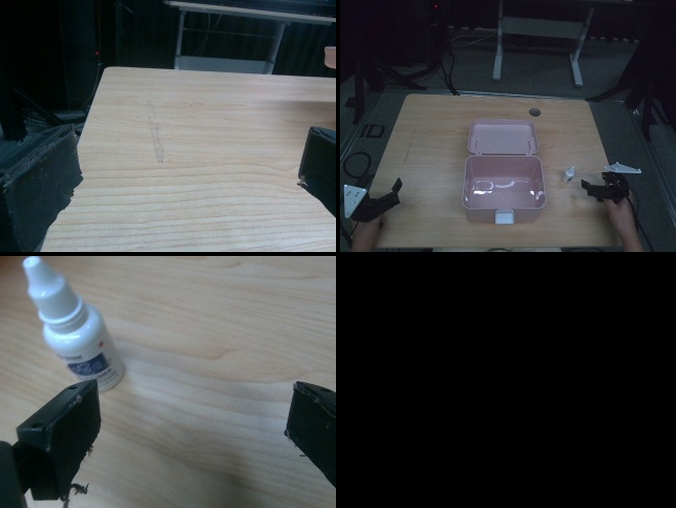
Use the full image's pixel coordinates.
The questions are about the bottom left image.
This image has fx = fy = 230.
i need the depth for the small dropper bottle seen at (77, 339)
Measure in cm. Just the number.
11.0

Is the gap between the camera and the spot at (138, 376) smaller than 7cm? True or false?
False.

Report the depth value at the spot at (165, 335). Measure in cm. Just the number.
17.2

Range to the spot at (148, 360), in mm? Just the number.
162

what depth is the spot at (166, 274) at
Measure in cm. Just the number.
20.4

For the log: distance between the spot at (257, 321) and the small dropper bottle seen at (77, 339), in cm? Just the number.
13.1

